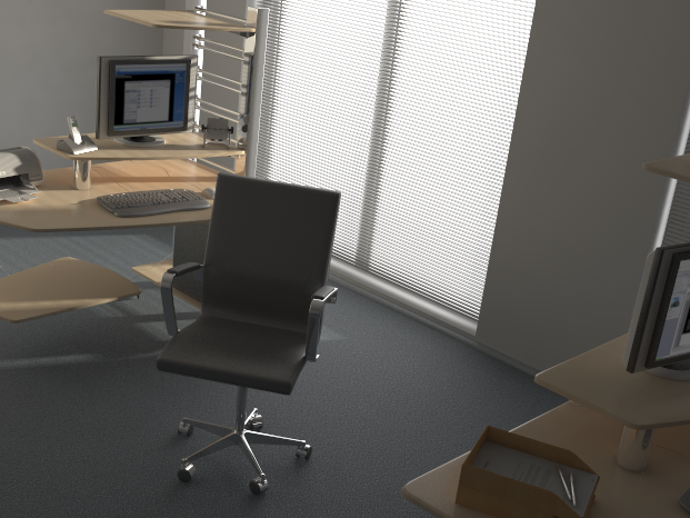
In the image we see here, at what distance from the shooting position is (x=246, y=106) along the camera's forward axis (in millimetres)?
4748

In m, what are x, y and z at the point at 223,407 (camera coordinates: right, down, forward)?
(-0.52, 0.64, 4.22)

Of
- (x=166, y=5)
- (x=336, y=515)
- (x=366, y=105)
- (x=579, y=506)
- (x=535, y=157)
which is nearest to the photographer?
(x=579, y=506)

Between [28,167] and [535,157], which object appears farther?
[535,157]

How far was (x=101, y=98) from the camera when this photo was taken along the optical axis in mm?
4457

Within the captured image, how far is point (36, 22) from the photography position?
5.83 m

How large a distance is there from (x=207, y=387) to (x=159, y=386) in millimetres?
210

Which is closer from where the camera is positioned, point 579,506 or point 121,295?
point 579,506

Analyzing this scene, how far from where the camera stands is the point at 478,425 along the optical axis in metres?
4.33

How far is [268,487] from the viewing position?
12.1ft

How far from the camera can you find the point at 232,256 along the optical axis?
379cm

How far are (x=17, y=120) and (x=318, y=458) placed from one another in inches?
126

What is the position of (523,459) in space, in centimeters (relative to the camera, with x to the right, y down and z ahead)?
(46, 52, 253)

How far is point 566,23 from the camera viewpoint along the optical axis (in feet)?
14.6

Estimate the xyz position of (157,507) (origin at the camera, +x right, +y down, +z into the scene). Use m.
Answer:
(-0.67, 0.89, 3.49)

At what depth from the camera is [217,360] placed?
3432 mm

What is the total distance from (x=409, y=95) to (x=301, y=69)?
0.74 metres

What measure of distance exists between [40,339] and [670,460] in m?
2.99

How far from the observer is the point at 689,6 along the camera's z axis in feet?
13.3

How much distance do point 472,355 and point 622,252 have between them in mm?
974

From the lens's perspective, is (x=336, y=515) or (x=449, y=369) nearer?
(x=336, y=515)

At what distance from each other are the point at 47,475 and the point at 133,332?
50.3 inches

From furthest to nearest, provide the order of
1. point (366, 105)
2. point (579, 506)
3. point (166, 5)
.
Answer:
1. point (166, 5)
2. point (366, 105)
3. point (579, 506)
